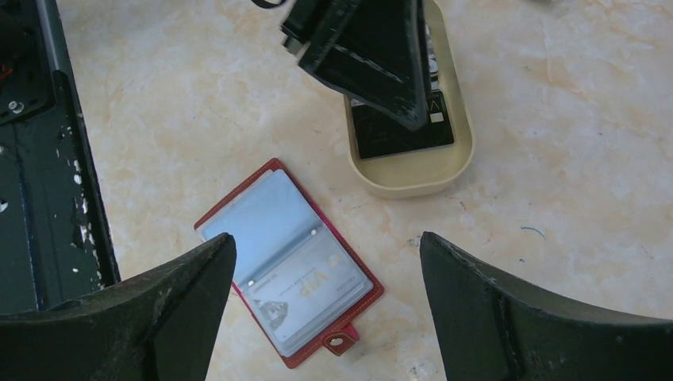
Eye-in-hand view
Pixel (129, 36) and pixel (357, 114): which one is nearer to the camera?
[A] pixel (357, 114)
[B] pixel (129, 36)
A
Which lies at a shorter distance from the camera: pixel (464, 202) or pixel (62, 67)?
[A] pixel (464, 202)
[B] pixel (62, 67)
A
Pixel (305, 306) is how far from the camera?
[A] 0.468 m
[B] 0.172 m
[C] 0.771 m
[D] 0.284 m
D
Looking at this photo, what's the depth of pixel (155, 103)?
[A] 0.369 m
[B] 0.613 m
A
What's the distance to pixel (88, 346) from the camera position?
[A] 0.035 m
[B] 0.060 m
B
